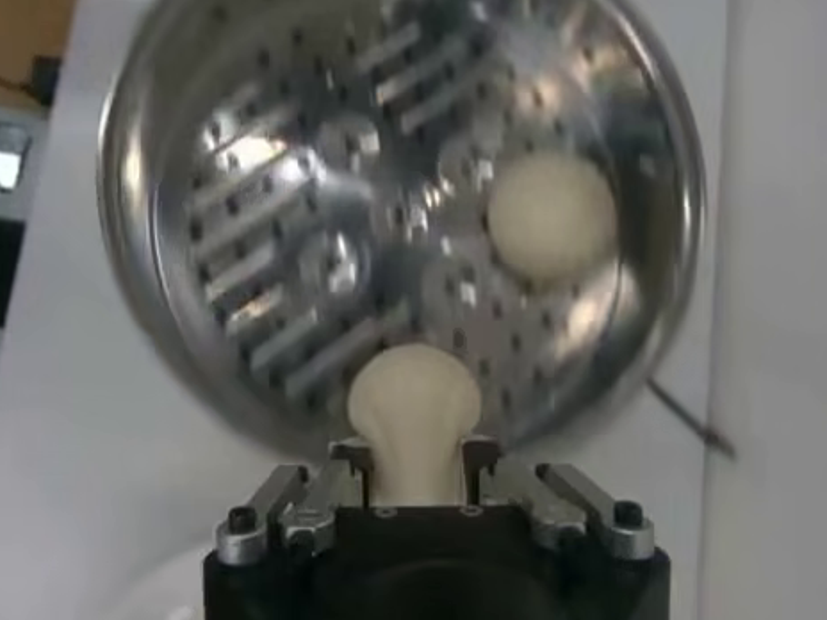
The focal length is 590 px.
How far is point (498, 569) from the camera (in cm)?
13.3
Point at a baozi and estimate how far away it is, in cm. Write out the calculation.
Pixel: (548, 214)
Opposite edges: (535, 151), (568, 284)
Size in pixels = sqrt((568 - 535)**2 + (284 - 151)**2) = 137 px
Real size ~ 8.0 cm
Depth = focal length * real size / size in pixels = 590 * 8.0 / 137 = 34.5 cm
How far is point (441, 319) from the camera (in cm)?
34.6
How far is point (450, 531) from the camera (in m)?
0.152
